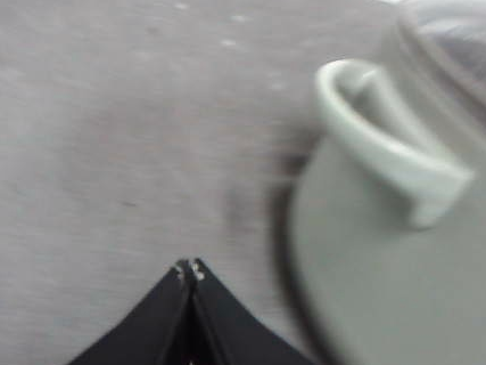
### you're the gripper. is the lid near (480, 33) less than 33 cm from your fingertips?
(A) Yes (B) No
A

